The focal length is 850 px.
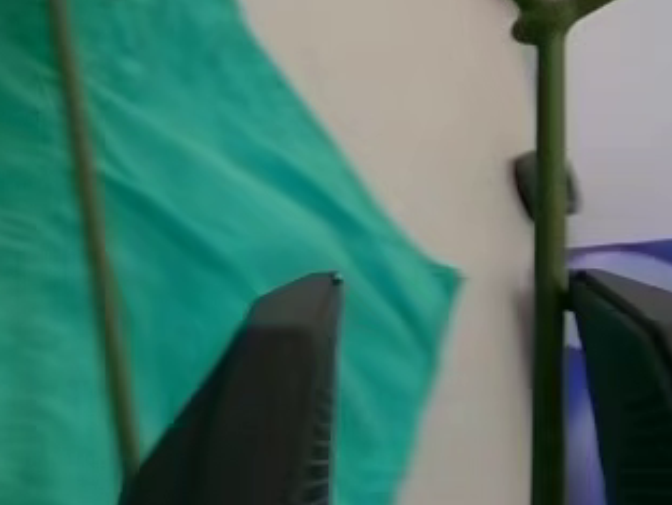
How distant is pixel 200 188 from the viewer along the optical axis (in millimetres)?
327

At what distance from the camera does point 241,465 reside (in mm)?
66

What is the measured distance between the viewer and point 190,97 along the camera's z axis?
1.124 ft

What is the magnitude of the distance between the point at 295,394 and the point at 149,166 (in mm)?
247

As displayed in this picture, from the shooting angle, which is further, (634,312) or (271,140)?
(271,140)

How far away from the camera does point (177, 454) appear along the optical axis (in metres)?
0.068

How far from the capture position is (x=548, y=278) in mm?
105

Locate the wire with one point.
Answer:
(548, 198)

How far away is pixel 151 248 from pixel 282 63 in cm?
17.9

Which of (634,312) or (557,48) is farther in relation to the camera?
(557,48)

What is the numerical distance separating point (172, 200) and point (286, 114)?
0.370 ft

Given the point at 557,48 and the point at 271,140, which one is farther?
the point at 271,140

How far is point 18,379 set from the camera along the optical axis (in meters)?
0.221

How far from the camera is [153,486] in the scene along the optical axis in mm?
66

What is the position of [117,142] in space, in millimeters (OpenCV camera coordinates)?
(-75, -38, 296)

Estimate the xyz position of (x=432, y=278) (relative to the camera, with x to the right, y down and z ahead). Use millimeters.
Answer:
(55, 15, 483)

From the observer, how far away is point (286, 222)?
368 millimetres

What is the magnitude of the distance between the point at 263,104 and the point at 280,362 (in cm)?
32.5
